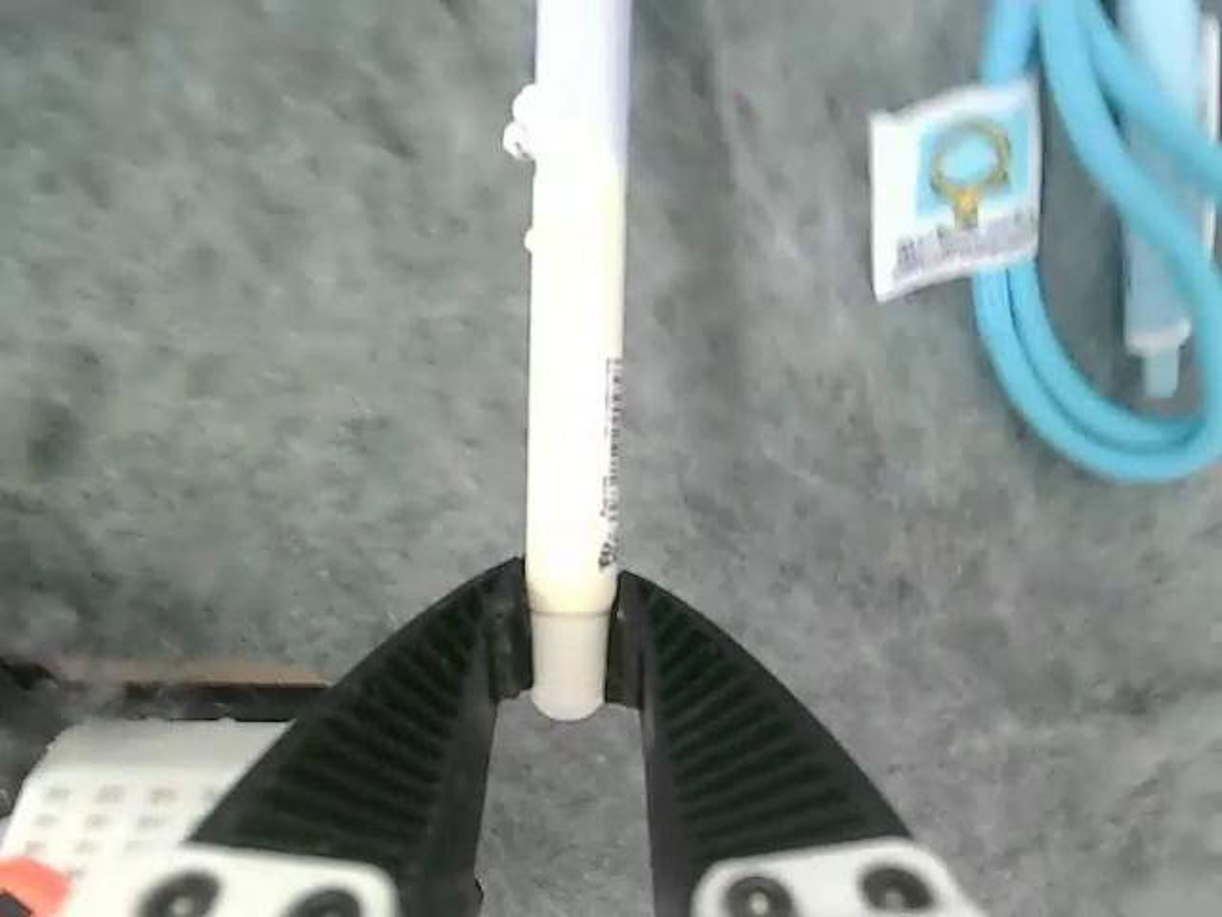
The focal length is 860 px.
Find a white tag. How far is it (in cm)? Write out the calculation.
Location: (957, 161)
Edges: (955, 90), (958, 275)
Apparent span = √((958 − 955)² + (275 − 90)²) = 185 px
True span ≈ 3.0 cm
Distance = focal length × true span / apparent span = 860 × 3.0 / 185 = 13.9 cm
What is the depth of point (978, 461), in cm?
16.9
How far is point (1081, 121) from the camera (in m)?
0.138
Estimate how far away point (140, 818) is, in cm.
17.8
